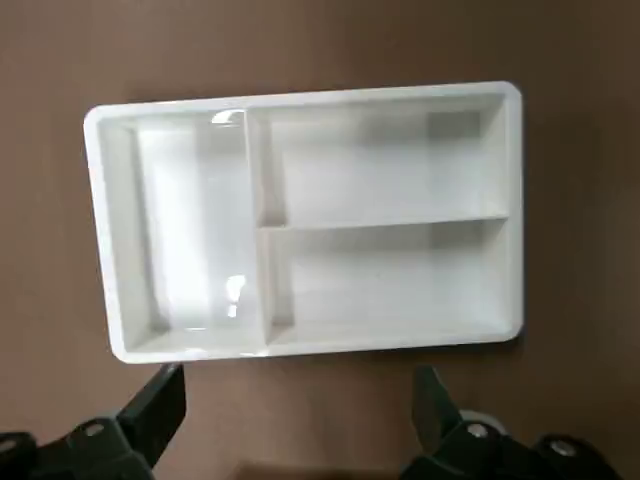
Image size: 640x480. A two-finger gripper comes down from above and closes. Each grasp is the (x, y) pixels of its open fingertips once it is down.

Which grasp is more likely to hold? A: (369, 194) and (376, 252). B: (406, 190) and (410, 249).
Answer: B

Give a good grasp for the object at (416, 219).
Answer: [[406, 199], [411, 240]]

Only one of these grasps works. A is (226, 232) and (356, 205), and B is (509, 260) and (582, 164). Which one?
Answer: A

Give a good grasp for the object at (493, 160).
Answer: [[240, 230], [355, 221]]

